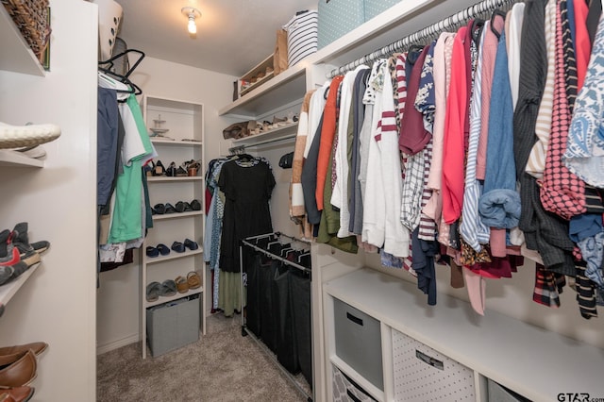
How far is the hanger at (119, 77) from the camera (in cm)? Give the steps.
Opposite edges: (98, 63), (141, 63)
True span: about 21.7 cm
Span in pixels = 141 - 98 = 43 px
Focal length: about 260 px
Depth = focal length * true span / span in pixels = 260 * 21.7 / 43 = 131.2 cm
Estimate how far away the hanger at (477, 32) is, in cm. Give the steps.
Opposite edges: (484, 19), (476, 46)
True span: about 8.1 cm
Span in pixels = sqrt((484 - 476)^2 + (46 - 19)^2) = 28 px
Depth = focal length * true span / span in pixels = 260 * 8.1 / 28 = 75.2 cm
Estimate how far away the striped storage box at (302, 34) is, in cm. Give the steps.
Opposite edges: (299, 11), (299, 62)
True span: about 30.5 cm
Span in pixels = 62 - 11 = 51 px
Depth = focal length * true span / span in pixels = 260 * 30.5 / 51 = 155.5 cm
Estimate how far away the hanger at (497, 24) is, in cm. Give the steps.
Opposite edges: (499, 9), (496, 37)
True span: about 7.8 cm
Span in pixels = sqrt((499 - 496)^2 + (37 - 9)^2) = 28 px
Depth = focal length * true span / span in pixels = 260 * 7.8 / 28 = 72.4 cm
